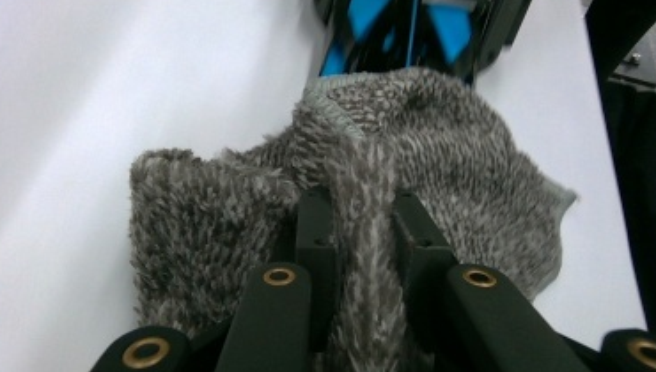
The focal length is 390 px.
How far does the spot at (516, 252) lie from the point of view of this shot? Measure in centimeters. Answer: 10.4cm
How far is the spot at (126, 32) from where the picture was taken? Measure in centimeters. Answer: 17.5cm
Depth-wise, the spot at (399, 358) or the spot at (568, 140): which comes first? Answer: The spot at (399, 358)
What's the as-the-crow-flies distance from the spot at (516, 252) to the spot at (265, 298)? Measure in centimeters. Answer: 7.4cm
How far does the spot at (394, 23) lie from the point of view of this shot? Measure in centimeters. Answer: 17.2cm
